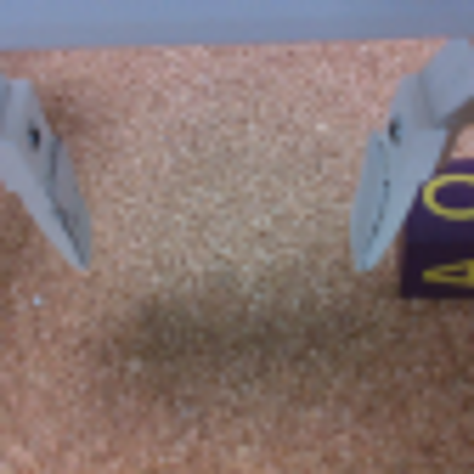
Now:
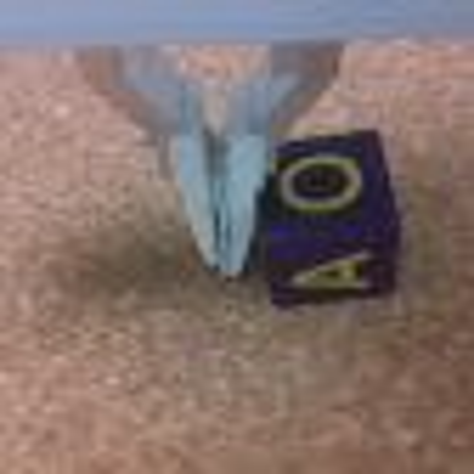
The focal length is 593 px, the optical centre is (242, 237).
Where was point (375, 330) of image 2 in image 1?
out of view
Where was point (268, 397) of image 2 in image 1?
out of view
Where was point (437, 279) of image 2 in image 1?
out of view
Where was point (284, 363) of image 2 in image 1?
out of view
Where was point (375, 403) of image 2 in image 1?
out of view
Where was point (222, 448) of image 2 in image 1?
out of view
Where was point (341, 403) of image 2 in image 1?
out of view
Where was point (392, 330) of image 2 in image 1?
out of view
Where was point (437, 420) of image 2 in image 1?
out of view
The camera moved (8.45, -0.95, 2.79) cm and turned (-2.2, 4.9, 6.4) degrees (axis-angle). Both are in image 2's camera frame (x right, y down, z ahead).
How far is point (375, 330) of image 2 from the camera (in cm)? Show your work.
Same point in image 1: out of view, so can't triangulate
Depth ≈ 17.3 cm
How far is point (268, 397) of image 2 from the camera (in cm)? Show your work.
Same point in image 1: out of view, so can't triangulate
Depth ≈ 16.5 cm
